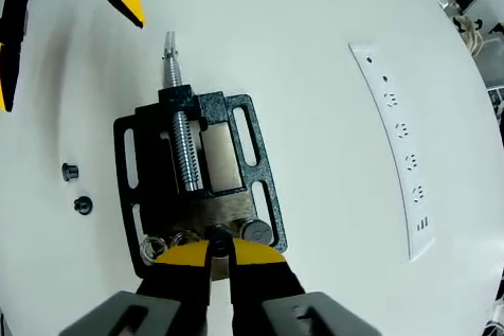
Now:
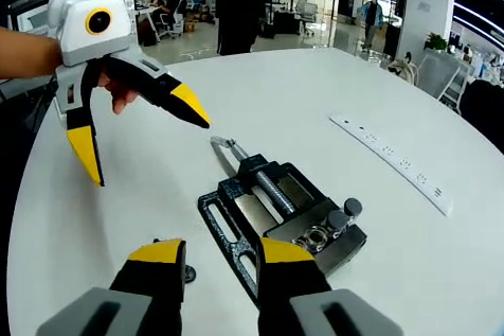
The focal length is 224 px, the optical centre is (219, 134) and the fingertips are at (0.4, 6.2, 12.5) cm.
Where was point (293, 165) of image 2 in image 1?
[251, 101]
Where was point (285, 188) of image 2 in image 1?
[210, 143]
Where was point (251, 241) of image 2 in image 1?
[148, 195]
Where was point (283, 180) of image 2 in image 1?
[214, 129]
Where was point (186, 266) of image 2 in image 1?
[83, 199]
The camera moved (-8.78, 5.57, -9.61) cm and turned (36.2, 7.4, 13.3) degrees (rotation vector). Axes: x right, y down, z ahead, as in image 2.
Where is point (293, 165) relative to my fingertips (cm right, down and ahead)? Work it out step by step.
In image 1: (251, 101)
Lens distortion: small
With the camera's turn undone = (251, 101) rotated by (-36.2, -7.4, -13.3) degrees = (232, 247)
Shift in y = 247 − 165 = 82 px
Pixels from centre = 247 − 134 = 113 px
Depth = (focal length × move down − pixels from centre × move ahead) ÷ shift = (224 × 5.57 − 113 × (-9.61)) ÷ 82 = (1247.68 − (-1085.93)) ÷ 82 = 2333.61 ÷ 82 = 28.5 cm
Right of the camera ≈ 9.9 cm
Down from the camera ≈ 4.1 cm
From the fingertips = (right, down, depth) − fingertips = (9.9, 4.1, 28.5) − (0.4, 6.2, 12.5) = (9.5, -2.1, 16.0) cm
Between the fingers? no
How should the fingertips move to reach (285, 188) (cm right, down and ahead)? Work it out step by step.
In image 1: (210, 143)
Lens distortion: small
With the camera's turn undone = (210, 143) rotated by (-36.2, -7.4, -13.3) degrees = (196, 319)
Shift in y = 319 − 188 = 131 px
Pixels from centre = 319 − 134 = 185 px
Depth = (focal length × move down − pixels from centre × move ahead) ÷ shift = (224 × 5.57 − 185 × (-9.61)) ÷ 131 = (1247.68 − (-1777.85)) ÷ 131 = 3025.53 ÷ 131 = 23.1 cm
Right of the camera ≈ 7.2 cm
Down from the camera ≈ 5.8 cm
From the fingertips = (right, down, depth) − fingertips = (7.2, 5.8, 23.1) − (0.4, 6.2, 12.5) = (6.8, -0.4, 10.6) cm
Between the fingers? no
